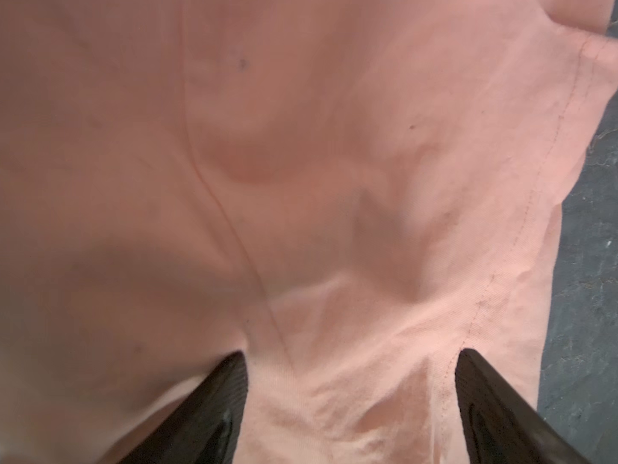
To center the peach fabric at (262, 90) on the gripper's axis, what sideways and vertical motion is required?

Left by 2.6 cm and up by 7.9 cm.

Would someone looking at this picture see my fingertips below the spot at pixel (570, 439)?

No.

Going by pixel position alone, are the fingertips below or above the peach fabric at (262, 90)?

Below.

